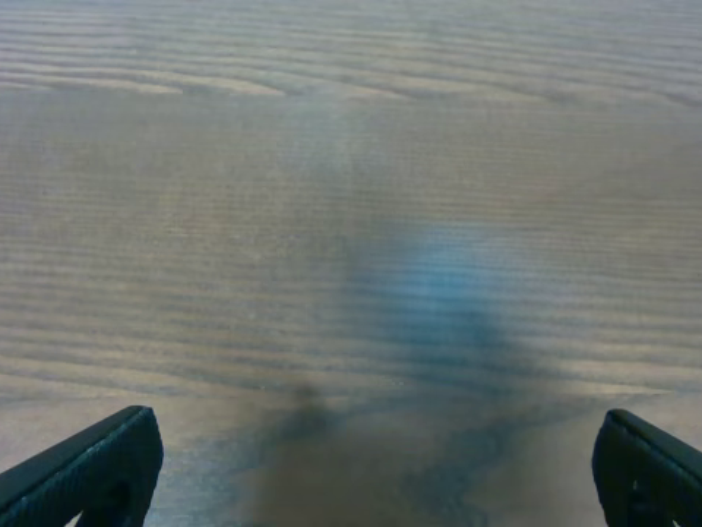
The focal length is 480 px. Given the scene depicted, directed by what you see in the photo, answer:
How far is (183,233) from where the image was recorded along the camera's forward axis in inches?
9.13

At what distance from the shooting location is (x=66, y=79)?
289 millimetres

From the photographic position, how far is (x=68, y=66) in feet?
0.97

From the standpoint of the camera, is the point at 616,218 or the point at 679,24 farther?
the point at 679,24

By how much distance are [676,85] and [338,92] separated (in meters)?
0.22

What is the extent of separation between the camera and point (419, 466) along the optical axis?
0.18 meters

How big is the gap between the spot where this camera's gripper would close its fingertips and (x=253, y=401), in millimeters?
105

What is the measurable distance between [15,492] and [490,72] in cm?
31.0

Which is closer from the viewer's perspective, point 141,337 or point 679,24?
point 141,337

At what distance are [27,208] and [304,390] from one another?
0.549 ft

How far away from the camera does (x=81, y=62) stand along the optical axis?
29.8 centimetres

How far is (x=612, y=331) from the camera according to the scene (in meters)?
0.20

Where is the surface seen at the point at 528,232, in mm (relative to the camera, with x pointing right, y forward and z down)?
(89, 233, -16)

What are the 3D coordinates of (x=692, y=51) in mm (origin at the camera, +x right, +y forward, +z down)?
(237, 315, -147)

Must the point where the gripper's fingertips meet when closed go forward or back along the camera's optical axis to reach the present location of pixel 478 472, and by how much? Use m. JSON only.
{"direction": "forward", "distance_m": 0.080}

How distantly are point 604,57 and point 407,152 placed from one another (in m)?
0.17

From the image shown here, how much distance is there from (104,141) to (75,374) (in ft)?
0.43

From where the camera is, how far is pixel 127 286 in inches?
8.51

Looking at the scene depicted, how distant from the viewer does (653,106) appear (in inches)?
11.18

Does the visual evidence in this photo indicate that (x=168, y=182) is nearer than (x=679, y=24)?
Yes

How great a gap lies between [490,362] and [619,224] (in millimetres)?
107

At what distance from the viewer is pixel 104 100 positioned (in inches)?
11.03

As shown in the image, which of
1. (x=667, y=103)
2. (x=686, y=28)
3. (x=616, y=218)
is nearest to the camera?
(x=616, y=218)

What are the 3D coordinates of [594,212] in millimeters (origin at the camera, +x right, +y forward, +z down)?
(127, 240, -26)

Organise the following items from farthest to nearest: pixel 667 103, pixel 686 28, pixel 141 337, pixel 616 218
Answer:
pixel 686 28 → pixel 667 103 → pixel 616 218 → pixel 141 337

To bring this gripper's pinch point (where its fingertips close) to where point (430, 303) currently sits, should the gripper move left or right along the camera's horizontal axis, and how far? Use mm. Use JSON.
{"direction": "right", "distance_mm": 32}

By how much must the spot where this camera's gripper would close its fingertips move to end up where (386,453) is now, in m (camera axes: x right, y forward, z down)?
(0.010, 0.084, 0.038)
